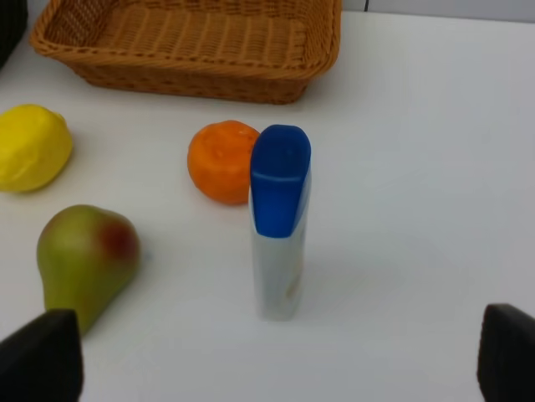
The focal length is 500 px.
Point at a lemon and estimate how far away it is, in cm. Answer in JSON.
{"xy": [36, 140], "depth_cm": 43.0}
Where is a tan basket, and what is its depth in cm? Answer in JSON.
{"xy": [249, 50], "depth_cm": 55.8}
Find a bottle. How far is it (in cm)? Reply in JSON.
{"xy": [279, 194], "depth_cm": 26.3}
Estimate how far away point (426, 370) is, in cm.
36.0
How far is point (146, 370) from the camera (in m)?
0.364
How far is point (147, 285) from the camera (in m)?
0.405
